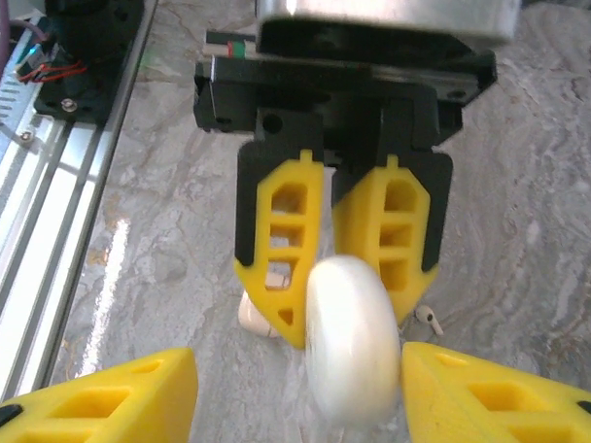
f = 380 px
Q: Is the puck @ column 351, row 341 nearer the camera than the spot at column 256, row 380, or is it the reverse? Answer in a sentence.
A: Of the two, the puck @ column 351, row 341 and the spot at column 256, row 380, the one nearest the camera is the puck @ column 351, row 341.
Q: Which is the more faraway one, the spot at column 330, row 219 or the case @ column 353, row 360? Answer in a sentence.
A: Out of the spot at column 330, row 219 and the case @ column 353, row 360, the one further from the camera is the spot at column 330, row 219.
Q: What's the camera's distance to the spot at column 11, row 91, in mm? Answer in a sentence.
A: Looking through the camera, the spot at column 11, row 91 is about 390 millimeters away.
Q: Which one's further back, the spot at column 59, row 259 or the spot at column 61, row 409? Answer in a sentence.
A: Measured from the camera, the farther of the spot at column 59, row 259 and the spot at column 61, row 409 is the spot at column 59, row 259.
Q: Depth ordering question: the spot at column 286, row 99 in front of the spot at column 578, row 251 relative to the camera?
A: Yep.
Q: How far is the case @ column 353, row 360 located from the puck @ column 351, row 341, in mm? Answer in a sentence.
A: Going straight from the case @ column 353, row 360 to the puck @ column 351, row 341 covers 5 millimeters.
